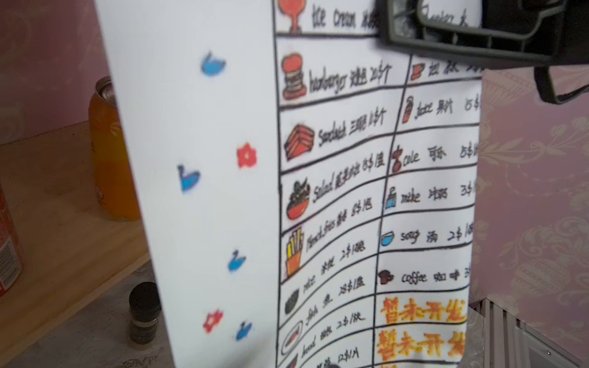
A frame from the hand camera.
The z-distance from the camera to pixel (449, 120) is 6.2 in.
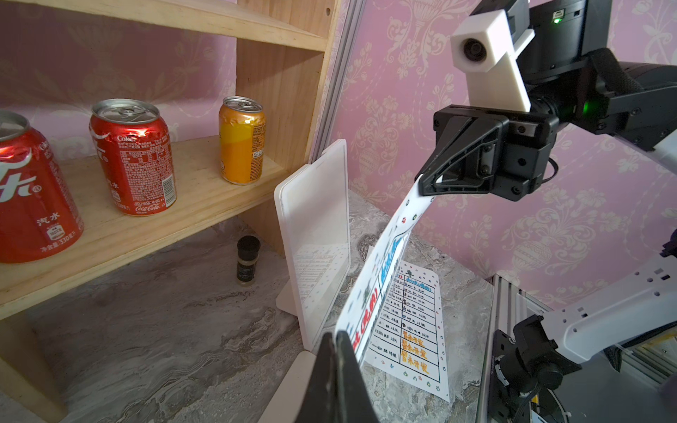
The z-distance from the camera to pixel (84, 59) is 13.1 in.
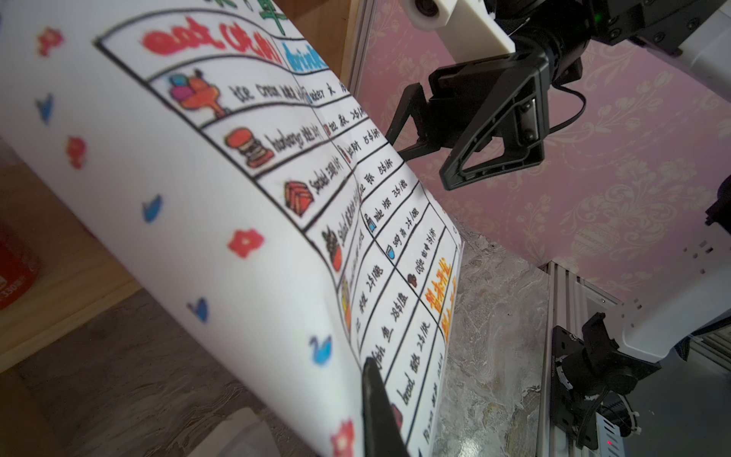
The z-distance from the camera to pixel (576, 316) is 23.8 in.
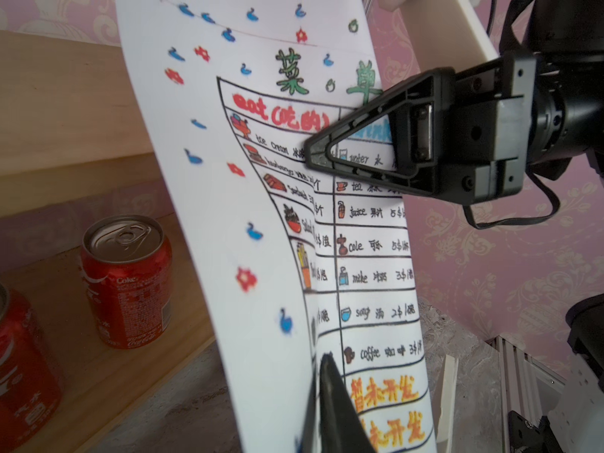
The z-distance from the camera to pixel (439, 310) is 31.6 in.
